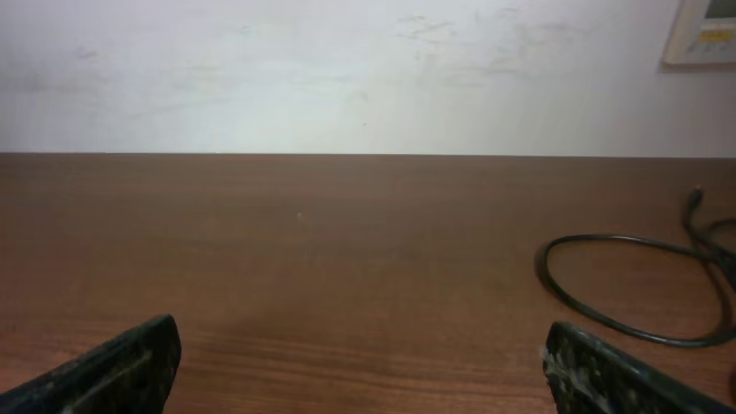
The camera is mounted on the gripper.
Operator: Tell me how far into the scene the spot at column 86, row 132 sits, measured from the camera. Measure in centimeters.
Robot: Approx. 67.7 cm.
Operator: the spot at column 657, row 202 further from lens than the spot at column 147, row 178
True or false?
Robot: False.
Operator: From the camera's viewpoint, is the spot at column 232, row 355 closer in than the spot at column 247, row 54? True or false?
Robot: True.
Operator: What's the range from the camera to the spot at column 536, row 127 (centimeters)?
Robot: Approx. 57.8 cm.
